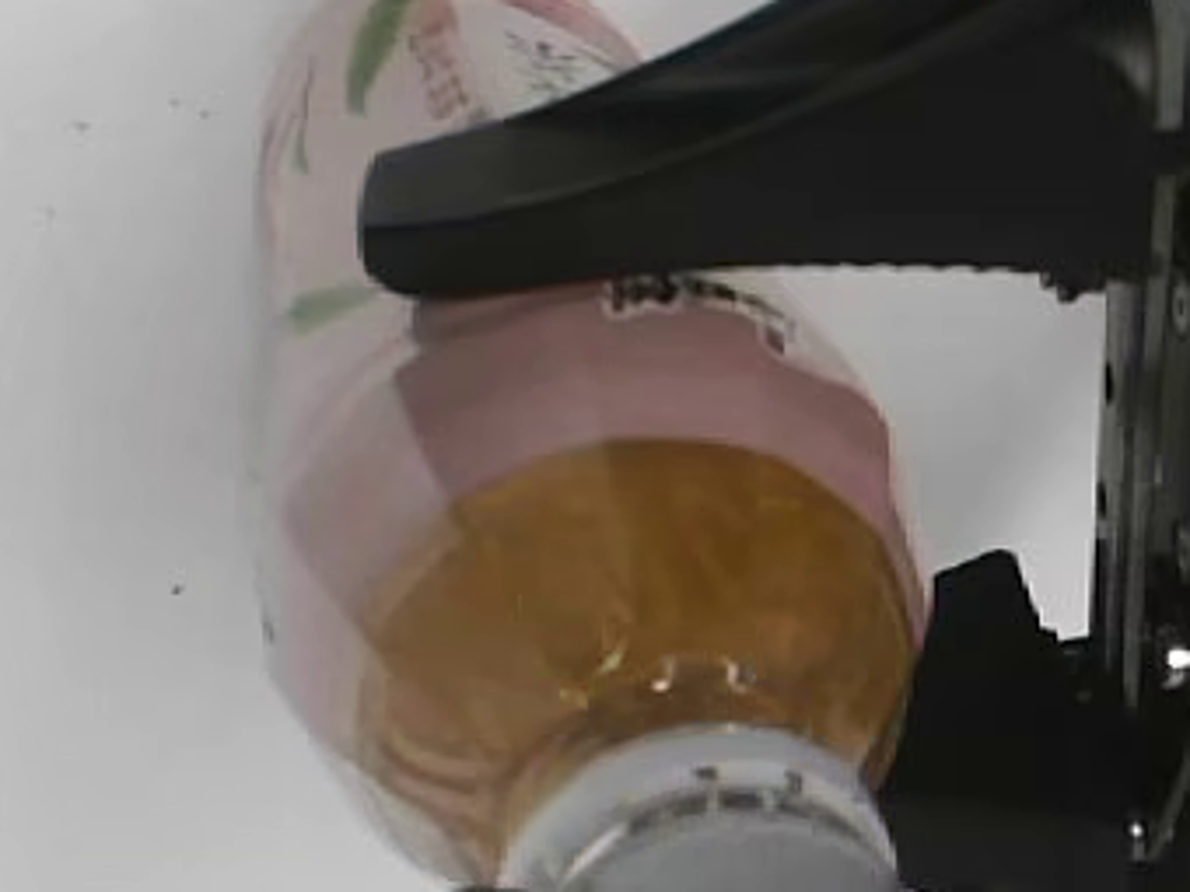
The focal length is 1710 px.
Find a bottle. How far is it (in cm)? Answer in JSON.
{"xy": [596, 596], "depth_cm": 13.9}
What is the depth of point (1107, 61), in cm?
14.0
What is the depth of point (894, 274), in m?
0.328
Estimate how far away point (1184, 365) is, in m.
0.176
